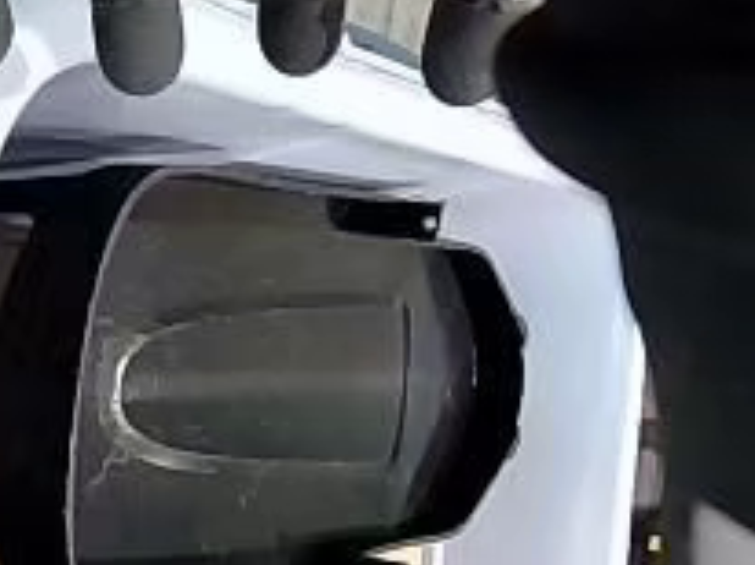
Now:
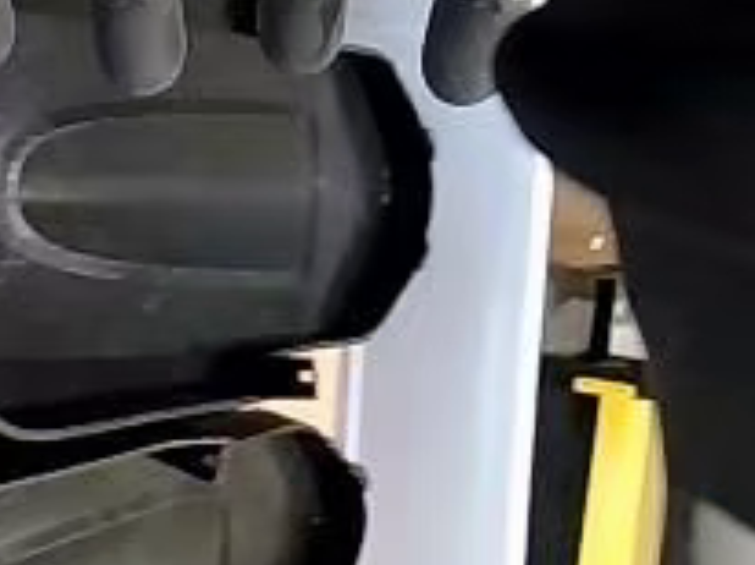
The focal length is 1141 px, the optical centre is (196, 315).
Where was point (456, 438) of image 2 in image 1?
out of view
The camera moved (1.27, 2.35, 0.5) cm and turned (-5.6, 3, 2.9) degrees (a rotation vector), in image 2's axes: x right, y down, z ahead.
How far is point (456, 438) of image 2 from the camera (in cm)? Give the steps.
Same point in image 1: out of view, so can't triangulate
Depth ≈ 49.5 cm
